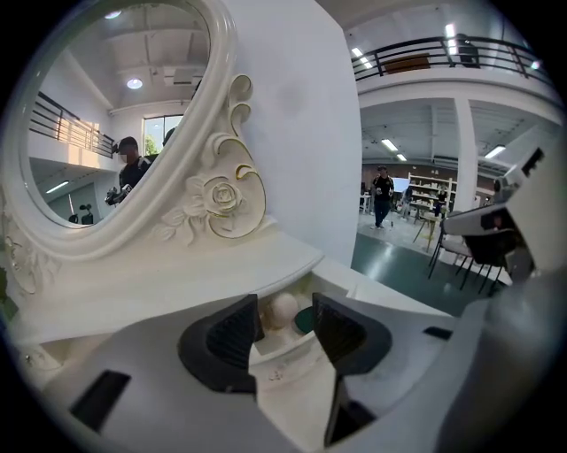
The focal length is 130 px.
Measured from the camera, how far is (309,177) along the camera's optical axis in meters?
0.398

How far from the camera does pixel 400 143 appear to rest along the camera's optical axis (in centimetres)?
314.6

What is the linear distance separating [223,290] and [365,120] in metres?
4.022

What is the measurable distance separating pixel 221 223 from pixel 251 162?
12.5cm

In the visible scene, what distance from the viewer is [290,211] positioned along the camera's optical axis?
14.96 inches

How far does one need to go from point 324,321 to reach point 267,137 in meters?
0.362

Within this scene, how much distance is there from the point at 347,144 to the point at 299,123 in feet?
0.909

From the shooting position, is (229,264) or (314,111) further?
(314,111)

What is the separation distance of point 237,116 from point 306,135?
0.237 metres

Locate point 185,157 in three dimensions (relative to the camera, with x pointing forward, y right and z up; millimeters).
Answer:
(156, -149, 103)

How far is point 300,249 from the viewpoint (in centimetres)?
23.5

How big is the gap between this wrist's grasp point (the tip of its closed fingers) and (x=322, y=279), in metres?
0.108

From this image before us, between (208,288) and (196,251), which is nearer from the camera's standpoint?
(208,288)

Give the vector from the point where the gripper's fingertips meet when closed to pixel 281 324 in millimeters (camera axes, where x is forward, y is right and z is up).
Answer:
(55, -16, -85)

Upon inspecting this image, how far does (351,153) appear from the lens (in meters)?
0.514

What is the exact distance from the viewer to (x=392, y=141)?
10.352 feet

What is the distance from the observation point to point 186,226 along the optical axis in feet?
0.631

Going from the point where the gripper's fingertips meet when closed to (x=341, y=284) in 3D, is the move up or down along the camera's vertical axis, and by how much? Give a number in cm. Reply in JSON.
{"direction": "down", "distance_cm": 3.0}

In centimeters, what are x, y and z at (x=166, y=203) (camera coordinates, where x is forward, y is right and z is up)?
(16.2, -18.5, 3.7)

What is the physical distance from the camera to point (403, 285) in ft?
4.215

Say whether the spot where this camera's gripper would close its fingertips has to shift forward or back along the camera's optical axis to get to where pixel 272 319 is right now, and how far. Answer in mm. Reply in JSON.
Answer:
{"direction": "forward", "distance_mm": 53}

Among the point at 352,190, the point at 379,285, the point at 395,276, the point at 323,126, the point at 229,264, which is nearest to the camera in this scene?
the point at 229,264

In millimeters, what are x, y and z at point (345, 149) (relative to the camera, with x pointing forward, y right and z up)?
(481, 242, 320)

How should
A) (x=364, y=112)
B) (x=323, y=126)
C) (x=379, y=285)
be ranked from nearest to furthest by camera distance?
(x=379, y=285)
(x=323, y=126)
(x=364, y=112)

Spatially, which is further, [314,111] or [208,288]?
[314,111]

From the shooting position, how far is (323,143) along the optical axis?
0.402m

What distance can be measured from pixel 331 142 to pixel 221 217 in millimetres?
453
